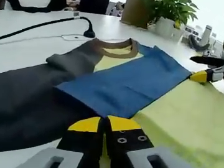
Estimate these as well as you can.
the potted plant at pixel x=171, y=8 distance from viewpoint = 0.68 m
the surface at x=36, y=90 camera depth = 0.15 m
the surface at x=174, y=47 distance to camera = 0.62 m
the surface at x=4, y=85 camera distance = 0.13 m
the garment at pixel x=120, y=87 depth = 0.19 m
the brown collar at pixel x=117, y=48 z-depth = 0.34 m
